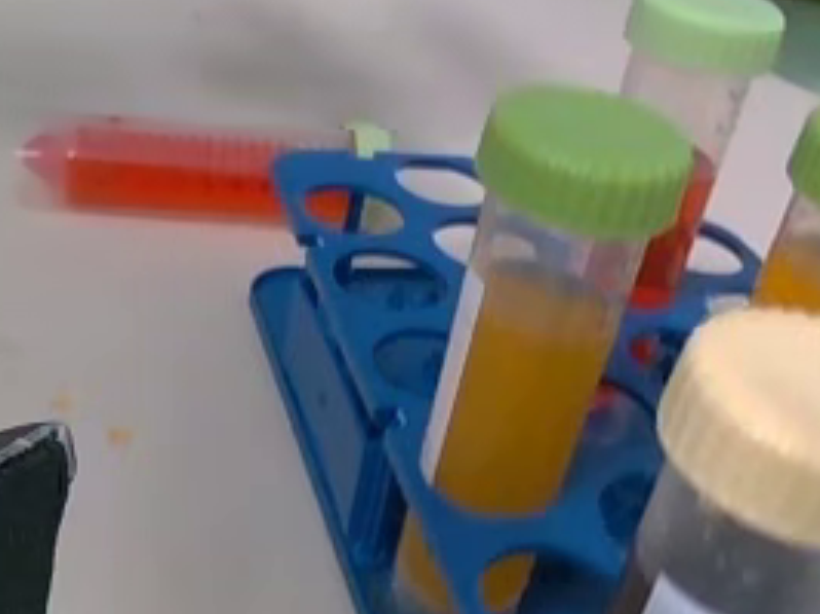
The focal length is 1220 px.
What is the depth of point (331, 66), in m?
0.51
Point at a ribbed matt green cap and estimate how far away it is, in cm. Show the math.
Pixel: (593, 161)
Edges: (485, 128), (681, 193)
Apparent size = √((681 - 485)² + (193 - 128)²) = 206 px
True size ≈ 3.2 cm
Distance = focal length · true size / apparent size = 1220 · 3.2 / 206 = 19.0 cm
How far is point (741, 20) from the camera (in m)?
0.27
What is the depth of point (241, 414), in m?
0.31
